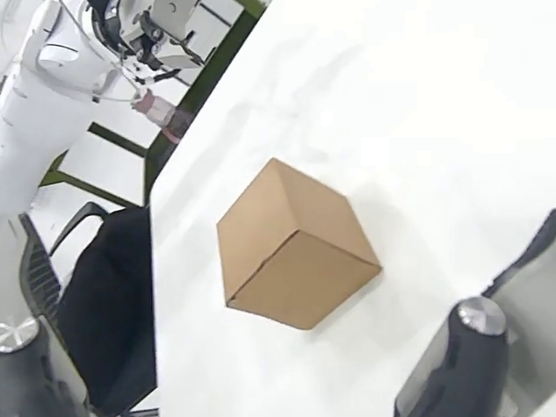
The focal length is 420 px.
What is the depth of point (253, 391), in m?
0.359
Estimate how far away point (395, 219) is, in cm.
30.3
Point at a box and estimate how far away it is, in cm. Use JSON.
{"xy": [294, 247], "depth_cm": 26.7}
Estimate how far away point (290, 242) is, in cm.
26.5
